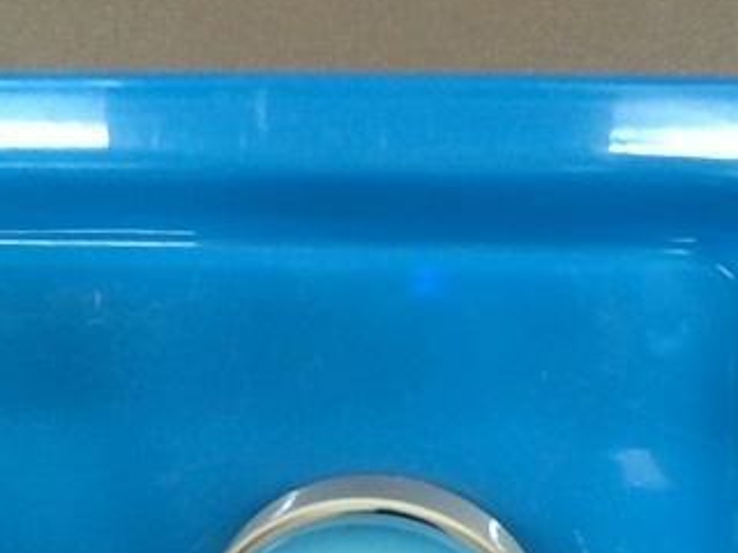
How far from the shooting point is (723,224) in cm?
13.3

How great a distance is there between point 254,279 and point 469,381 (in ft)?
0.135

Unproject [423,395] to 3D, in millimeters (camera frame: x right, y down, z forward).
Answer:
(10, 21, 155)

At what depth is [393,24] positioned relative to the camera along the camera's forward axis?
155 millimetres

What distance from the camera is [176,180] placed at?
13.3cm

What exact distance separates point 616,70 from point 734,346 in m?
0.051

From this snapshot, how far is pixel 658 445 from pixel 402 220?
0.059m

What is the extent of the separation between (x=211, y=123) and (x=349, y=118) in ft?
0.063

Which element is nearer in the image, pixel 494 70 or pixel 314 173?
pixel 314 173

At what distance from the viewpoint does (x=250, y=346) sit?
6.23 inches

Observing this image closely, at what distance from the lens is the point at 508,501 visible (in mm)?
154

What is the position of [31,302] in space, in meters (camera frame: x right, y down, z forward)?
(-0.060, 0.005, 0.162)

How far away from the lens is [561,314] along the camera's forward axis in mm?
151

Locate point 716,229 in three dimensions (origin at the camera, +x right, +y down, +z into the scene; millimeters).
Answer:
(54, -7, 136)

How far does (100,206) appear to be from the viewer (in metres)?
0.147

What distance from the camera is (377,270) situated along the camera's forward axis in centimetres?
15.5

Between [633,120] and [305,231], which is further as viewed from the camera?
[305,231]

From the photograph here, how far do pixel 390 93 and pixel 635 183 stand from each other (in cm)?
3.6

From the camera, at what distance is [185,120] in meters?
0.126

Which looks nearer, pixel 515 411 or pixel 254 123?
pixel 254 123
